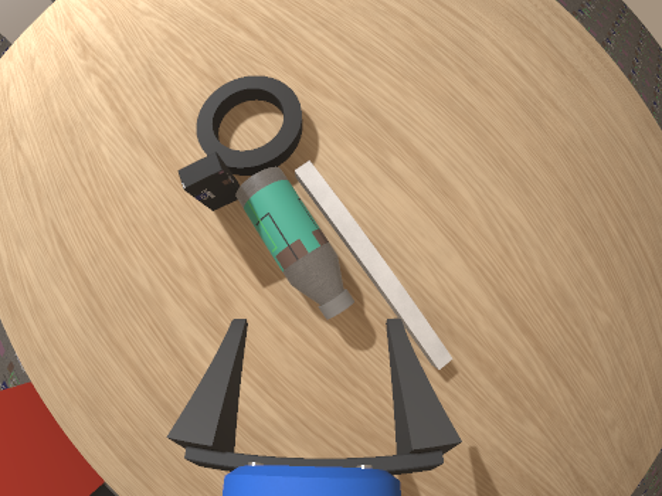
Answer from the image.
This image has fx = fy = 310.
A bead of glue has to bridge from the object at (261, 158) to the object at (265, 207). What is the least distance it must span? 0.6 inches
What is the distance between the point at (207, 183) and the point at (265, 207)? 2.1 inches
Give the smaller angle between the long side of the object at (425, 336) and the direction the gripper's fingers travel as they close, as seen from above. 55 degrees
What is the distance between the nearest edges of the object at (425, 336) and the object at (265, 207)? 0.4 inches
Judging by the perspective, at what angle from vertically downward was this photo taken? 7 degrees
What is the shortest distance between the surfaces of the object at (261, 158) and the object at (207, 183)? 0.3 inches
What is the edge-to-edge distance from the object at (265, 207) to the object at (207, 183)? 0.2 inches
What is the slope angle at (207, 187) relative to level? 90 degrees
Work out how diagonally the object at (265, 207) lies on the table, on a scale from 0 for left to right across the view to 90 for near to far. 57 degrees
